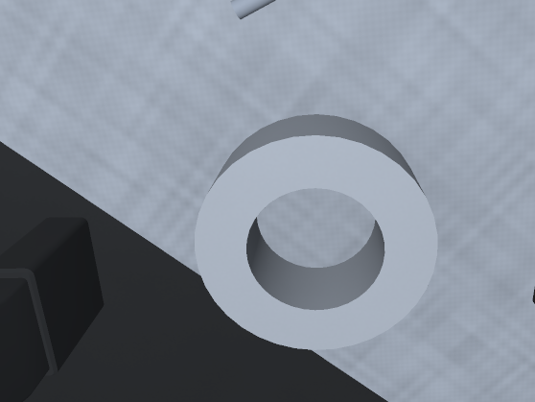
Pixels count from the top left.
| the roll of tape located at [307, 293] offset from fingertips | Left by 0 cm; down by 2 cm; forward by 2 cm |
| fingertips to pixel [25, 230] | 9 cm |
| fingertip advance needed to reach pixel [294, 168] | 1 cm |
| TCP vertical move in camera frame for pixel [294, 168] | Up |
